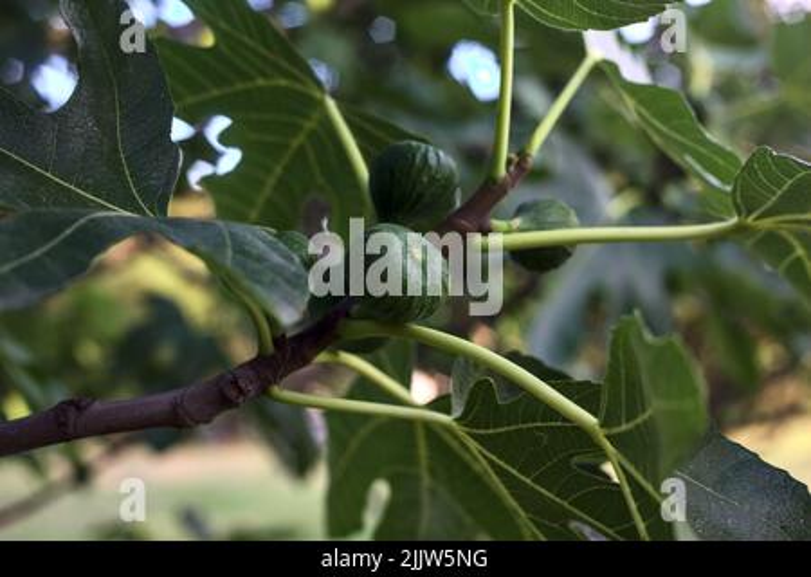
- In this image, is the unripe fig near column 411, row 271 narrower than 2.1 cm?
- No
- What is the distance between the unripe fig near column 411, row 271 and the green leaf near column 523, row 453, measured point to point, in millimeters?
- 114 mm
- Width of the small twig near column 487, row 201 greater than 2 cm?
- No
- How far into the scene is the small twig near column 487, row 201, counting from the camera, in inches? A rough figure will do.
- 26 in
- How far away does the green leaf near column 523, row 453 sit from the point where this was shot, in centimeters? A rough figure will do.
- 67 cm
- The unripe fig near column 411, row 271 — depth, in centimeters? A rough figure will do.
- 59 cm
